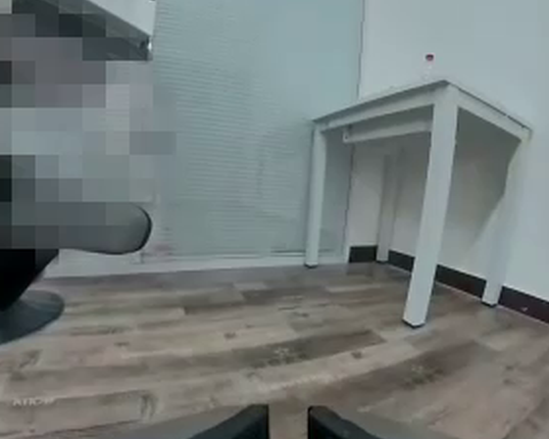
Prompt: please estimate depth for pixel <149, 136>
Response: 1192 mm

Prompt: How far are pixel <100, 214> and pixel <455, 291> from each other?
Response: 1420 mm

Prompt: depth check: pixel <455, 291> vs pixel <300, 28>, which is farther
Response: Pixel <300, 28>

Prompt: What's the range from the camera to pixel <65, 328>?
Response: 685 mm

